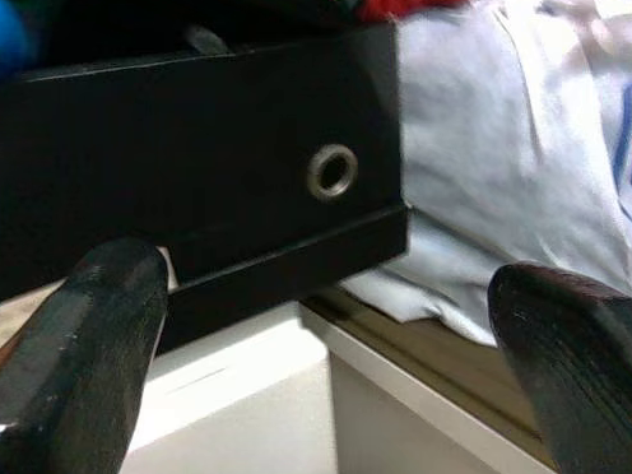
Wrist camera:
### From the camera's point of view, is point <144, 349> or the black box located at <145, 184> farther away?
Options: point <144, 349> | the black box located at <145, 184>
the black box located at <145, 184>

### Can you tell how far point <294, 326> is from the camera?
Options: 31.5cm | 49.5cm
31.5cm

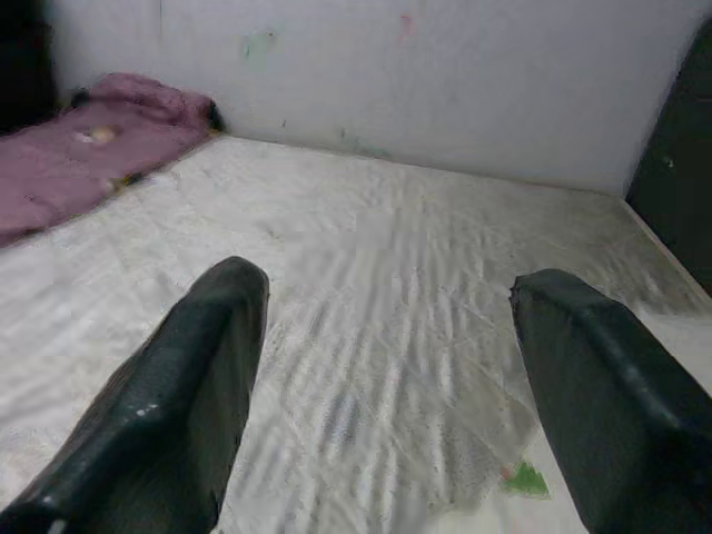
### From the camera's point of view, is the small green scrap located at <524, 480> or point <108, 151> farther away?
Options: point <108, 151> | the small green scrap located at <524, 480>
point <108, 151>

### Can you tell how far point <326, 323> is from the camera?
Options: 42.7cm | 26.3cm | 69.4cm
69.4cm

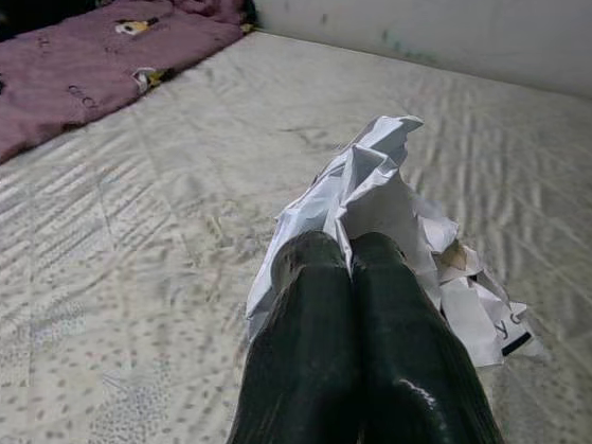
### From the camera's point of view, is point <233, 195> or point <111, 58> farther away?
Options: point <233, 195> | point <111, 58>
point <111, 58>

### Can you tell how far point <201, 224> is from the camera?
Options: 111.5cm | 199.2cm | 62.4cm
62.4cm

